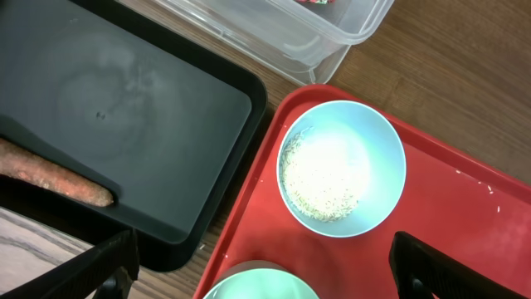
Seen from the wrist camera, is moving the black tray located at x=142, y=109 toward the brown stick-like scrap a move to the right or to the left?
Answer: left
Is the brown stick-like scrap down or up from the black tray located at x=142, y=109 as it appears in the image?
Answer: down
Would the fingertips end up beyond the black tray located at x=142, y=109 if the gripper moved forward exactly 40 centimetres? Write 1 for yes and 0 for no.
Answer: 1
